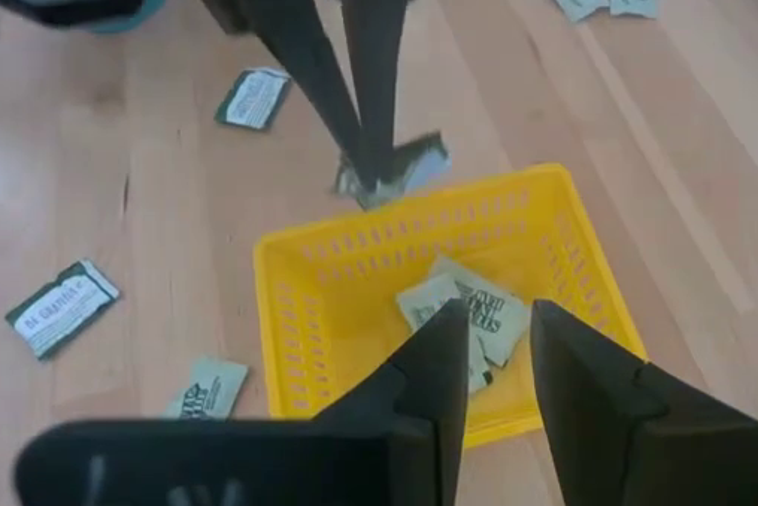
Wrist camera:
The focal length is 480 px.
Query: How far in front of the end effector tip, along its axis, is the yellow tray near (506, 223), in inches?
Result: 5.9in.
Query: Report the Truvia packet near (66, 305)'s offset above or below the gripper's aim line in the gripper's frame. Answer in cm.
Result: Down by 7.1cm.
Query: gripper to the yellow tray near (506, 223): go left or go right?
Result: Right.
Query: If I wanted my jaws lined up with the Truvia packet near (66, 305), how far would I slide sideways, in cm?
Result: Left by 23.3cm.
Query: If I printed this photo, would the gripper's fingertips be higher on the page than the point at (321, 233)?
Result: No.
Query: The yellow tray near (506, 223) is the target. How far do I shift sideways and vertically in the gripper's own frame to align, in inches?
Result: Right by 0.7in / down by 0.8in.
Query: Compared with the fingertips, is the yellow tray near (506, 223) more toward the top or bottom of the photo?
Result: Top.
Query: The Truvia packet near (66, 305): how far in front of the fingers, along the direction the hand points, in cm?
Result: 15.0cm.
